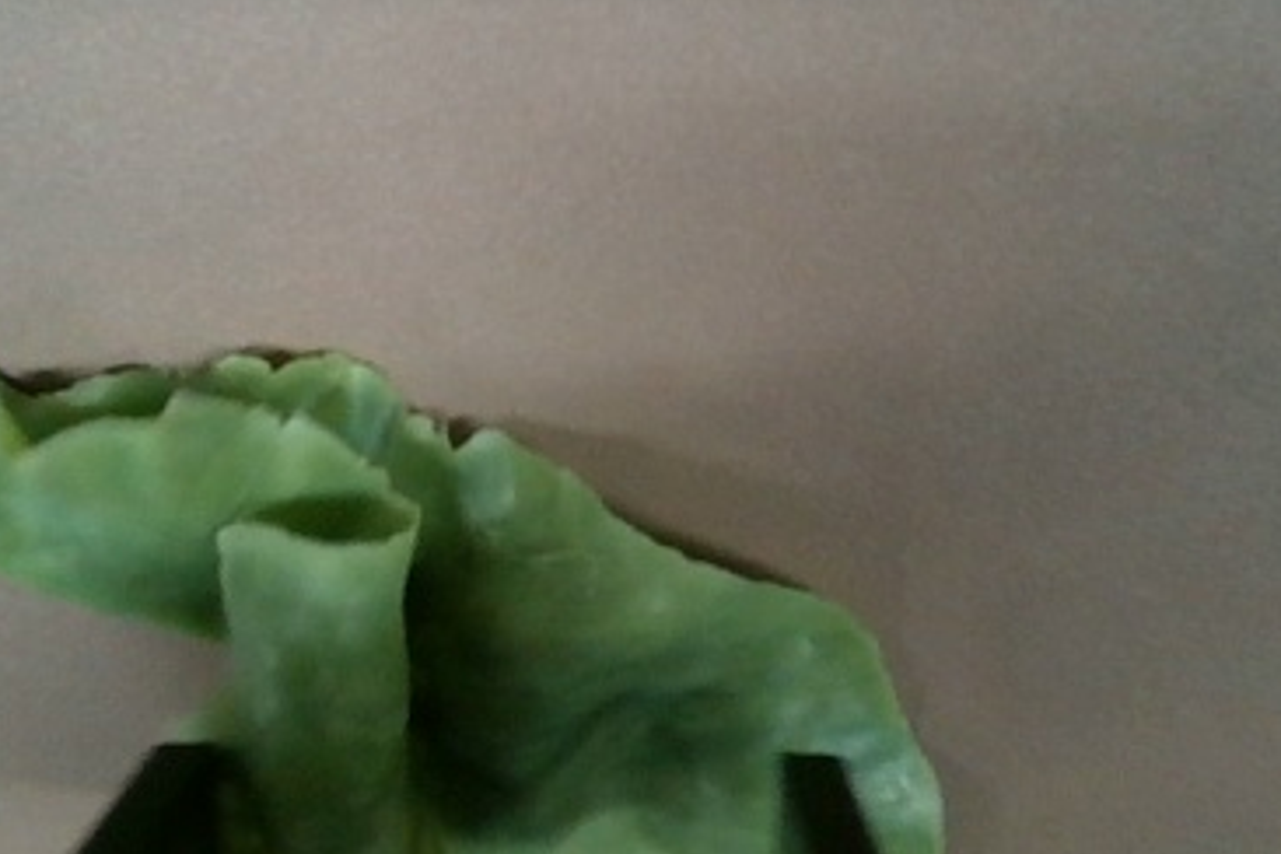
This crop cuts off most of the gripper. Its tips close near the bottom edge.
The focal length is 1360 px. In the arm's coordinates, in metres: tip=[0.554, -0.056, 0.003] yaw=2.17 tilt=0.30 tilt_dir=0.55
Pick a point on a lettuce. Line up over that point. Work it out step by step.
Lettuce: at (505, 715)
Going straight down, the gripper lands at: (496, 849)
Gap right in the image: about 0.003 m
Gap up in the image: about 0.024 m
Image right, in the arm's axes = (cos(yaw), sin(yaw)) = (cos(2.17), sin(2.17)) = (-0.564, 0.826)
Image up, in the arm's axes = (-sin(yaw), cos(yaw)) = (-0.826, -0.564)
Move = gap right * image right + gap up * image up = 0.003 * (-0.564, 0.826) + 0.024 * (-0.826, -0.564) = (-0.022, -0.011) m
New position = tip + move = (0.554, -0.056) + (-0.022, -0.011) = (0.532, -0.067) m
Distance to move = sqrt((-0.022)^2 + (-0.011)^2) = 0.025 m
Lined up already (within 0.02 m)? 0.025 >= 0.02, so no
